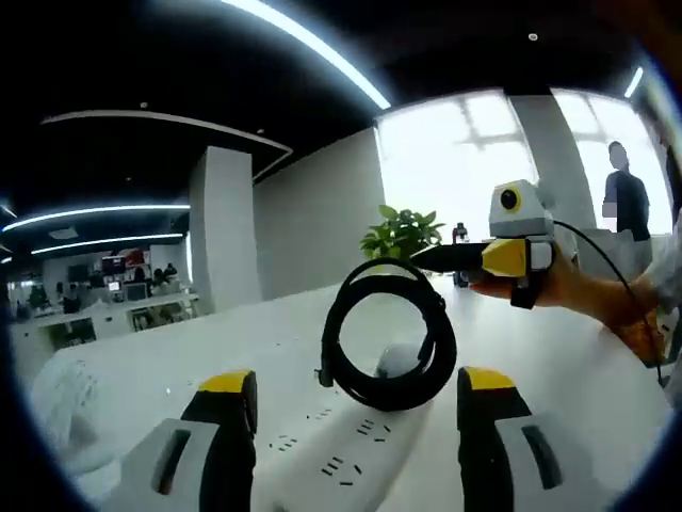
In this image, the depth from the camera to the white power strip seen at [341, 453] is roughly 4.5 in.
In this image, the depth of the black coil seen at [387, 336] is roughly 16.3 in.
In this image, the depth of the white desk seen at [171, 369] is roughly 11.3 in.
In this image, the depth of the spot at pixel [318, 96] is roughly 79.7 in.
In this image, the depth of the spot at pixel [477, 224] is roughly 76.6 in.
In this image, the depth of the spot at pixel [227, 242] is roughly 104.0 in.
